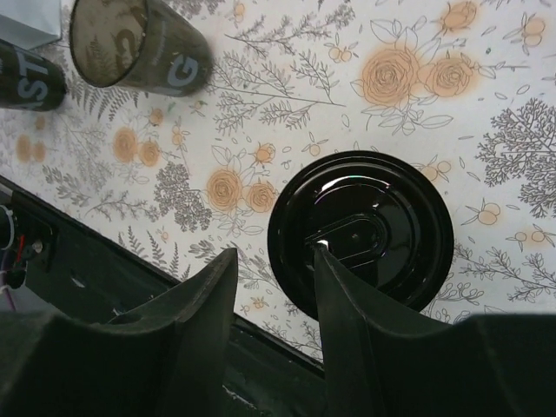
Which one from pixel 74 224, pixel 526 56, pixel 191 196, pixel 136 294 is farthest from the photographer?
pixel 74 224

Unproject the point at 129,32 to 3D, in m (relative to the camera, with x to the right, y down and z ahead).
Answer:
(-0.135, -0.163, 0.305)

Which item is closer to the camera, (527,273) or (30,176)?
(527,273)

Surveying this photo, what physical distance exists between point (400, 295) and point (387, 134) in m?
0.131

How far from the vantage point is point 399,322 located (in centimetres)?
6.9

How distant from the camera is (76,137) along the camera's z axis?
0.425 meters

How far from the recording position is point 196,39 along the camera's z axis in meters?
0.296

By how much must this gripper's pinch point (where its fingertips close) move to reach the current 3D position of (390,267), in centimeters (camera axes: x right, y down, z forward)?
(6.1, 1.0, 3.2)

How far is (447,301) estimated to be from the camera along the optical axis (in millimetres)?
241

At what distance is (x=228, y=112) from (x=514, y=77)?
0.223m

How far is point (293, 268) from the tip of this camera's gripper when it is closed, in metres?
0.034

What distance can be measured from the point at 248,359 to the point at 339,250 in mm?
192

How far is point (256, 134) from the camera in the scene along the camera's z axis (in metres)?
0.305

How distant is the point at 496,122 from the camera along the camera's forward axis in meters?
0.221

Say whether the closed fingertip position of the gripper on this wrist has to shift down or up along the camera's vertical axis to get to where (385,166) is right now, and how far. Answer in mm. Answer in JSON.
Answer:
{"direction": "up", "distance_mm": 41}

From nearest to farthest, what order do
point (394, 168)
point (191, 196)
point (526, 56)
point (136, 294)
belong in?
point (394, 168) < point (526, 56) < point (191, 196) < point (136, 294)

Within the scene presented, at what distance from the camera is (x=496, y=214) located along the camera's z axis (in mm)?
224

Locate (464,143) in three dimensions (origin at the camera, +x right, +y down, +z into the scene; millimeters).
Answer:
(126, -47, 230)

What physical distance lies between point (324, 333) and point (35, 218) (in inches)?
19.73

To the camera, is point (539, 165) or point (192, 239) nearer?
point (539, 165)

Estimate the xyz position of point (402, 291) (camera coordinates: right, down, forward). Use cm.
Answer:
(6.3, 4.0, 17.2)

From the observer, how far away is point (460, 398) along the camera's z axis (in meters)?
0.037

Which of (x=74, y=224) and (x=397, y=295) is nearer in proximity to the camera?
(x=397, y=295)

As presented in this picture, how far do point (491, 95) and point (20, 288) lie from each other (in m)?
0.636

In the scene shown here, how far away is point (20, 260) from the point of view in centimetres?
49.5

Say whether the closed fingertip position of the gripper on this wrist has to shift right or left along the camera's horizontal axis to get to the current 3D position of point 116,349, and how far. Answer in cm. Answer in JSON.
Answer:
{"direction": "left", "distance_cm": 2.0}

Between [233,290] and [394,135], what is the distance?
0.582 ft
